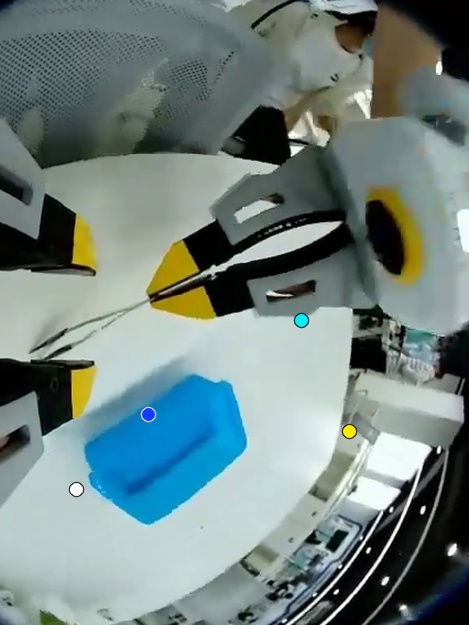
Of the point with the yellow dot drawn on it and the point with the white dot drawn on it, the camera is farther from the point with the yellow dot drawn on it.
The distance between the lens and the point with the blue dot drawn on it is 200 mm.
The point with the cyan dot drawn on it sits 421 mm from the camera.
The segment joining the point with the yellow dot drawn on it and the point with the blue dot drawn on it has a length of 3005 mm.
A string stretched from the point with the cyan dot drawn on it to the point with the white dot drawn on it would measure 433 mm.
